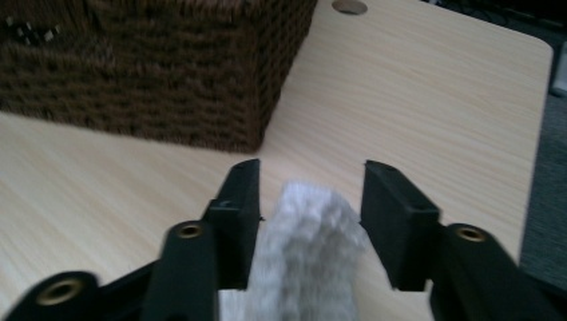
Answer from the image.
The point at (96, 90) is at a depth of 20.5 cm.
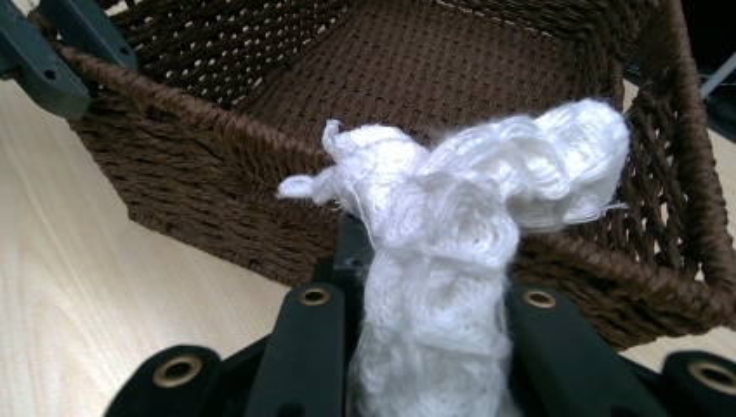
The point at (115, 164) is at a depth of 18.8 cm.
